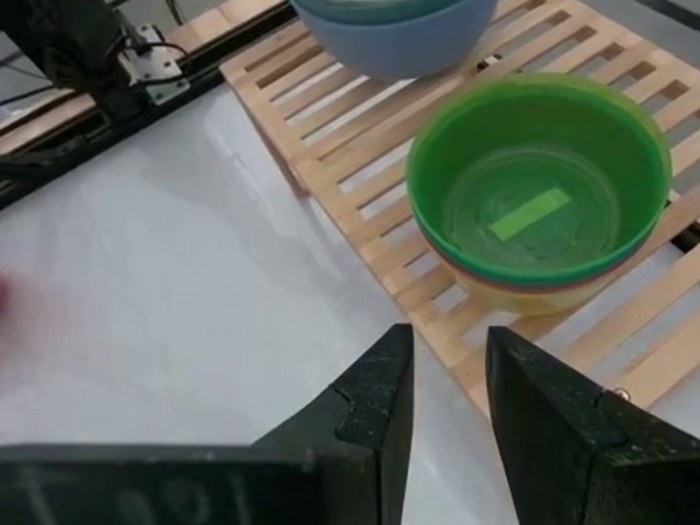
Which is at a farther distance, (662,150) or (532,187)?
(532,187)

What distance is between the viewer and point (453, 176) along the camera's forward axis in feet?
0.877

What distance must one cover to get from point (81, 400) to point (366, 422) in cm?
54.3

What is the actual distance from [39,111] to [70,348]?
0.386 m

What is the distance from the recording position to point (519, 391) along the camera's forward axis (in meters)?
0.078

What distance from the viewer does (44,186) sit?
27.66 inches

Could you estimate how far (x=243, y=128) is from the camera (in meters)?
0.672

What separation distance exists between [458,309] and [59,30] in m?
0.541

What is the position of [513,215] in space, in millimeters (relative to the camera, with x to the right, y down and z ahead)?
(87, -25, 259)

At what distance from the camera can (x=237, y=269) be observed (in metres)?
0.558

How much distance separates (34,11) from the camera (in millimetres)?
548

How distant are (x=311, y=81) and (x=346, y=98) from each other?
52 millimetres

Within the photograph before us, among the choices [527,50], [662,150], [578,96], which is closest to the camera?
[662,150]

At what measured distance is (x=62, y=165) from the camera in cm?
69.9

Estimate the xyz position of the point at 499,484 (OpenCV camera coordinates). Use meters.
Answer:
(0.120, 0.177, 0.387)

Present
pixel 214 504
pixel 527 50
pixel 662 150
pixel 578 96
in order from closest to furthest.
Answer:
pixel 214 504 → pixel 662 150 → pixel 578 96 → pixel 527 50

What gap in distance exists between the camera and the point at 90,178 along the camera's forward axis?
69.1 cm

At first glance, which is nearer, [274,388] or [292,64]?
[292,64]

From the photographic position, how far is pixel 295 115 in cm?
38.8

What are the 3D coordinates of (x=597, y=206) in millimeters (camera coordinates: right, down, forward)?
(129, -29, 248)

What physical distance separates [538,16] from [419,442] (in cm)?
35.5

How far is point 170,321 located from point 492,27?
0.419 m

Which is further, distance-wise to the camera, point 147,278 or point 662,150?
point 147,278
